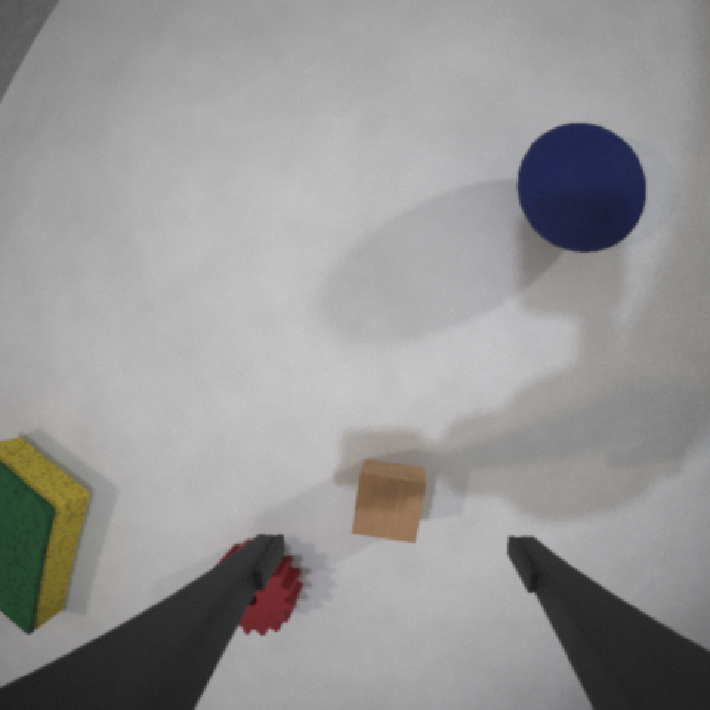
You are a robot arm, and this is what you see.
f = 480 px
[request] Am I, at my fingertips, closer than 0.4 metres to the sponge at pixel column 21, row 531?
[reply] yep
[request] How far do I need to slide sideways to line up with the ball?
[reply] right by 0.069 metres
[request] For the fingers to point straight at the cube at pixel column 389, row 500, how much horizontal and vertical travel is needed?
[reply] left by 0.003 metres / up by 0.003 metres
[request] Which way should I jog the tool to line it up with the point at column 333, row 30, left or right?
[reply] left
